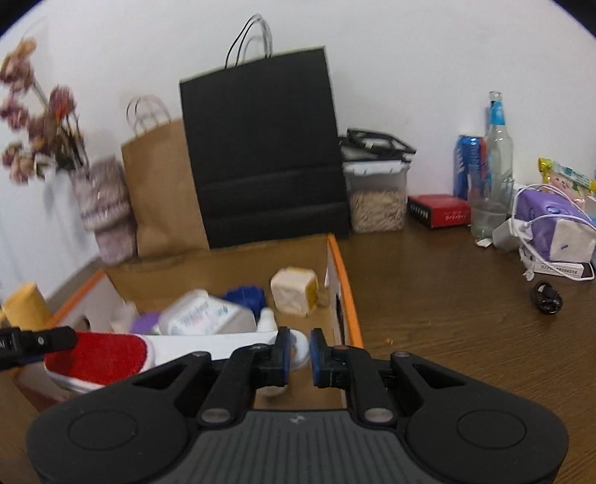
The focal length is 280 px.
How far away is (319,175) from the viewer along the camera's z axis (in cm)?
42.0

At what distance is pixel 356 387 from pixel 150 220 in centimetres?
59.1

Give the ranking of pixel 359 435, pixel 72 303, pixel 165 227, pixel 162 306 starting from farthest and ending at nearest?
1. pixel 165 227
2. pixel 162 306
3. pixel 72 303
4. pixel 359 435

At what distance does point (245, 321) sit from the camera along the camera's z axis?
257 millimetres

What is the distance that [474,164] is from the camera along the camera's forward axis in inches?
16.79

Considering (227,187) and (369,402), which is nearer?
(369,402)

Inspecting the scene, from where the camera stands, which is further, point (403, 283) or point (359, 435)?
point (403, 283)

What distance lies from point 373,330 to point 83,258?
34.74 inches

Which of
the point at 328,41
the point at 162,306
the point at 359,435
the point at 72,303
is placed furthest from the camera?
the point at 328,41

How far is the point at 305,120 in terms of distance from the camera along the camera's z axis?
380 mm

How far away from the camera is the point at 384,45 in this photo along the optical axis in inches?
14.91

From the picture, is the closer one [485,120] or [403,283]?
[403,283]

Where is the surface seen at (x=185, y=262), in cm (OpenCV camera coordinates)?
(-14.2, -0.9, 32.8)

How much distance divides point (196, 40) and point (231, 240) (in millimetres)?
435

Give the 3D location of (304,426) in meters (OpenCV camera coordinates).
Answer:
(0.001, 0.034, 0.053)

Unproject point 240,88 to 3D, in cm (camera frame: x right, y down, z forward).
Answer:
(-9.2, -28.5, 36.4)

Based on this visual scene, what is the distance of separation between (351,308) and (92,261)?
72.8 centimetres

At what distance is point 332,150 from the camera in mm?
398

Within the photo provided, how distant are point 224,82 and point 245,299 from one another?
1.127 ft

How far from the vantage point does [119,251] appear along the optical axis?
1.795 ft

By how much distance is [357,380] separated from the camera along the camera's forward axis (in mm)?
75

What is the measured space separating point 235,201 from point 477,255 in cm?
39.9

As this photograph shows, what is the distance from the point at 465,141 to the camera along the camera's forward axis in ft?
1.39
